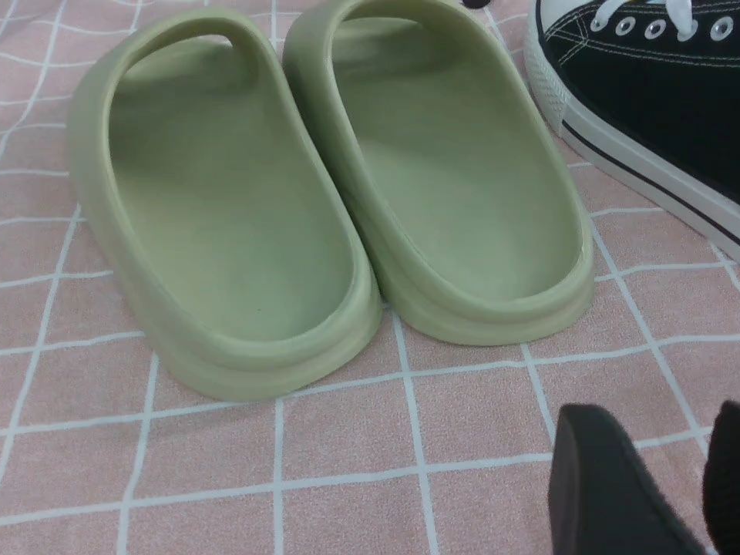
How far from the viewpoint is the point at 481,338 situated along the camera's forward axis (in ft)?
0.872

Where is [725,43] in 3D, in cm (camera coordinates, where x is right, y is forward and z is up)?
(14.3, 27.9, 9.4)

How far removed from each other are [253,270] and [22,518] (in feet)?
0.392

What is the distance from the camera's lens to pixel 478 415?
250 millimetres

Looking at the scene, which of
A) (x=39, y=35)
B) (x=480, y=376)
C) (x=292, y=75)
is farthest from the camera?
(x=39, y=35)

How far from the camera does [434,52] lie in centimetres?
34.3

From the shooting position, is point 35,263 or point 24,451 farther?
point 35,263

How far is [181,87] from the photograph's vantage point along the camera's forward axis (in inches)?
13.46

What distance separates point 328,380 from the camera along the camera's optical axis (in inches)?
10.45

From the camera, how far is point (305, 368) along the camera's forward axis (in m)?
0.256

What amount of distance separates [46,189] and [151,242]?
11.6cm

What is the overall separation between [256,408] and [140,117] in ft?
0.529

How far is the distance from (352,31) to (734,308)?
0.214 m

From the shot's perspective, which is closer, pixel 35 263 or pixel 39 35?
pixel 35 263

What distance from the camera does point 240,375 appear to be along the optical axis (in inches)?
9.92

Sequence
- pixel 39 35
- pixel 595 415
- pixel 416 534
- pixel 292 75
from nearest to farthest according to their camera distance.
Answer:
pixel 595 415 → pixel 416 534 → pixel 292 75 → pixel 39 35

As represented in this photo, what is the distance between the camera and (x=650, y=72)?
1.022 feet

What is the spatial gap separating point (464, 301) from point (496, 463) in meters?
0.058

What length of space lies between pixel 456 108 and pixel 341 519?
20.4 cm

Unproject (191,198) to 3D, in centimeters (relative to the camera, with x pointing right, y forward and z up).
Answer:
(-8.1, 32.0, 3.6)

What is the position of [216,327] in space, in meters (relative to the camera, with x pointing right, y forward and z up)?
(-0.057, 0.261, -0.019)

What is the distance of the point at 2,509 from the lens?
23.8cm

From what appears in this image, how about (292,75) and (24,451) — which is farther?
(292,75)
